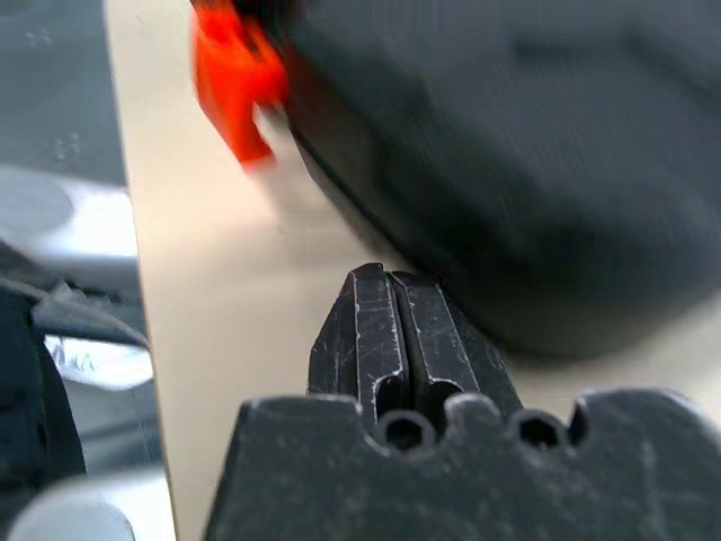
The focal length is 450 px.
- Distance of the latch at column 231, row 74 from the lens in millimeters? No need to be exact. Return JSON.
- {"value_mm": 107}
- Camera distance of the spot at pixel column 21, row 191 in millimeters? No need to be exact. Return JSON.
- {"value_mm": 316}
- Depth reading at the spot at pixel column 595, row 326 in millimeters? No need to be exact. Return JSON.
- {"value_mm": 96}
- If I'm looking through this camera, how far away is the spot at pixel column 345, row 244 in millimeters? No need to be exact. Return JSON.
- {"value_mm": 144}
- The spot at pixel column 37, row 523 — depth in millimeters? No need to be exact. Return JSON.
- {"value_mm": 217}
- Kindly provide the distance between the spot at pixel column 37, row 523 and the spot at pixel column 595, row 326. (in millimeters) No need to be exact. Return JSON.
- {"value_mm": 267}
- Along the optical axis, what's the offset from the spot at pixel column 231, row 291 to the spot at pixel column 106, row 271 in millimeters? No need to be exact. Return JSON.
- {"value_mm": 201}
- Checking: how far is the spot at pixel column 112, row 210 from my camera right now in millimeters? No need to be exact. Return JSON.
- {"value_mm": 359}
